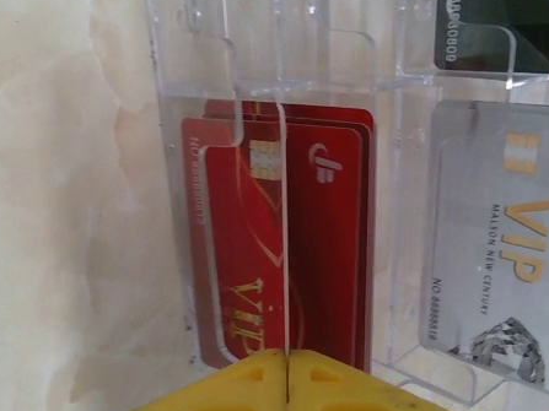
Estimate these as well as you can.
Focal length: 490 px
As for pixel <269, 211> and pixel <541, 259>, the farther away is pixel <541, 259>.
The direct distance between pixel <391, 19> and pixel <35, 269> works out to 15.6 centimetres.
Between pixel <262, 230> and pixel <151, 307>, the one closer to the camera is pixel <262, 230>.
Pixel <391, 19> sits 19.1 centimetres from the camera.
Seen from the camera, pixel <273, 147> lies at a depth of 11.4 centimetres.
